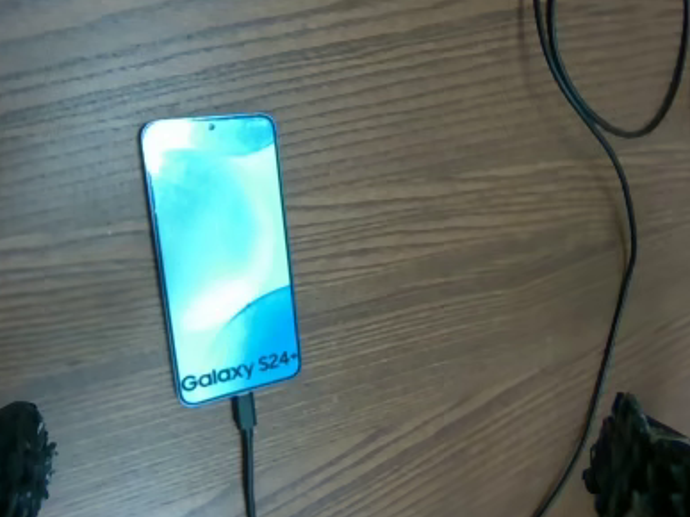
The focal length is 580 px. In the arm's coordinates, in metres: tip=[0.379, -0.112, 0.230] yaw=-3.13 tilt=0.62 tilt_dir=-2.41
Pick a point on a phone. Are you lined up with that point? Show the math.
Phone: at (213, 173)
Going straight down, the gripper lands at: (115, 268)
Error right in the picture ≈ 0.051 m
Error up in the picture ≈ 0.051 m
Picture right, in the arm's axes = (cos(yaw), sin(yaw)) = (cos(-3.13), sin(-3.13)) = (-1.000, -0.012)
Picture up, in the arm's axes = (-sin(yaw), cos(yaw)) = (0.012, -1.000)
Move = error right × picture right + error up × picture up = 0.051 × (-1.000, -0.012) + 0.051 × (0.012, -1.000) = (-0.050, -0.052) m
New position = tip + move = (0.379, -0.112) + (-0.050, -0.052) = (0.329, -0.164) m
Length of the move = √((-0.050)² + (-0.052)²) = 0.072 m
Lined up (within 0.02 m)? 0.072 ≥ 0.02, so no
